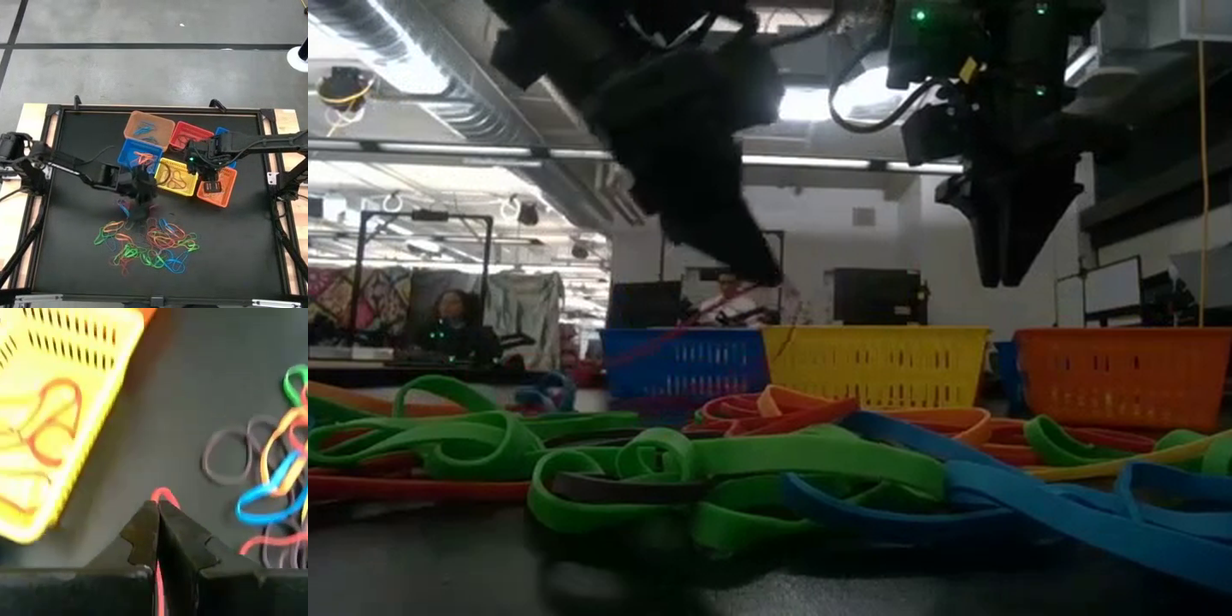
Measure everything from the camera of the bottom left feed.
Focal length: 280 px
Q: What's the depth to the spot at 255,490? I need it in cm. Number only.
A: 19.1
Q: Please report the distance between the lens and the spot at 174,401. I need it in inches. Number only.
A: 8.8
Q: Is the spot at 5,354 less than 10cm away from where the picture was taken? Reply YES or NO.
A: NO.
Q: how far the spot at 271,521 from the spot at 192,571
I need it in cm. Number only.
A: 14.4
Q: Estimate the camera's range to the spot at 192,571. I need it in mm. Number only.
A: 62
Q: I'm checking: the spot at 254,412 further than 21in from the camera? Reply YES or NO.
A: NO.
